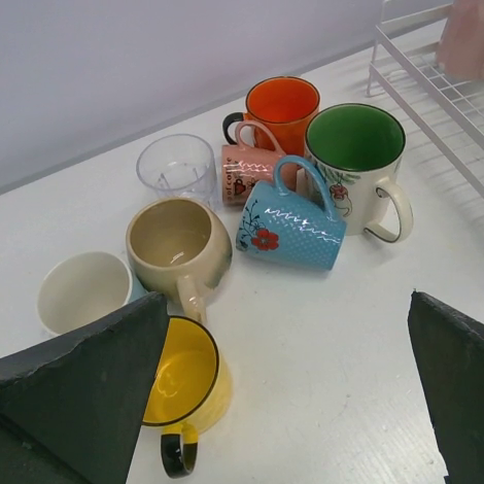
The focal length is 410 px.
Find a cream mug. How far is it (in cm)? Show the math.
Location: (177, 241)
Edges: (134, 218), (221, 278)
Size in pixels = √((221 − 134)² + (278 − 218)²) = 106 px
Actual size ≈ 10.3 cm
Distance from the camera = focal length × actual size / size in pixels = 410 × 10.3 / 106 = 39.8 cm
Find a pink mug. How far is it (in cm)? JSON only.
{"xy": [477, 35], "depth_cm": 49.9}
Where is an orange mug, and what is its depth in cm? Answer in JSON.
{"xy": [284, 103], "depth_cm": 52.6}
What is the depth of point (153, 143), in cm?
44.6
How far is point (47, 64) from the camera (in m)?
0.480
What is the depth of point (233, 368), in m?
0.402
